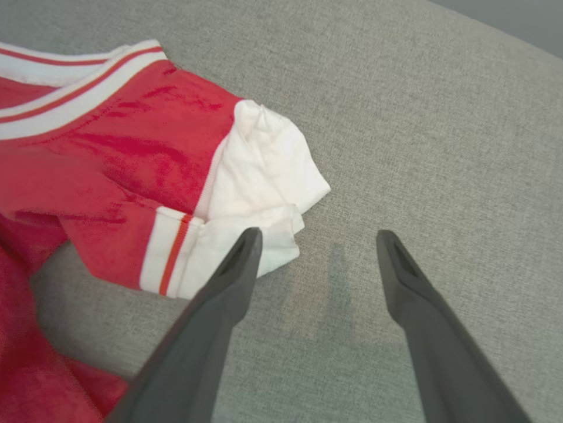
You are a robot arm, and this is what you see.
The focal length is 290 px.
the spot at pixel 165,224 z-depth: 14.0 cm
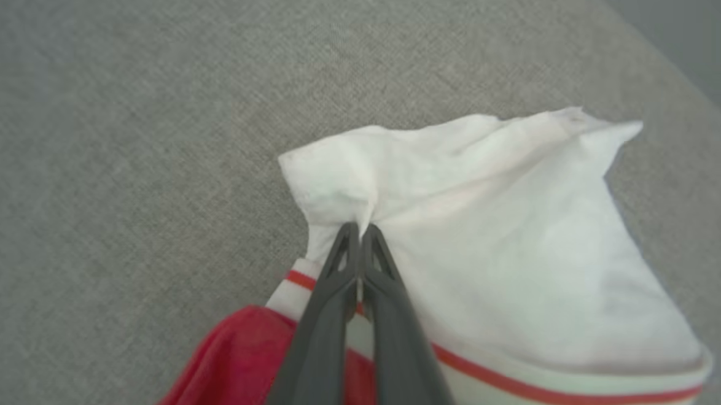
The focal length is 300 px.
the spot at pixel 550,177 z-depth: 11.3 cm
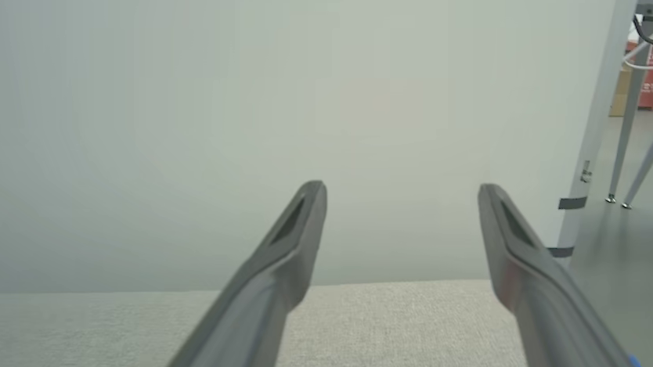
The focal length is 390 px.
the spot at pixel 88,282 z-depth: 69.7 cm
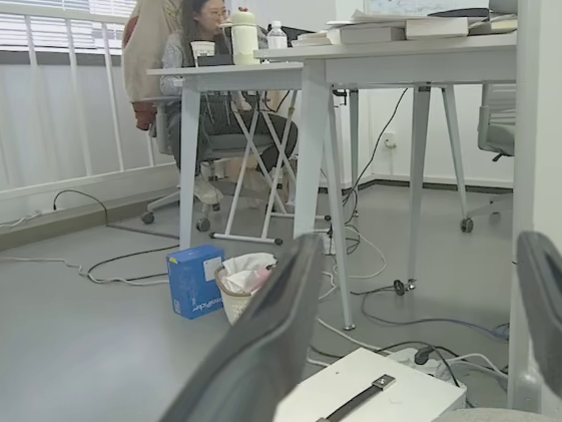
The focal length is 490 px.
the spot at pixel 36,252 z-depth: 256.7 cm
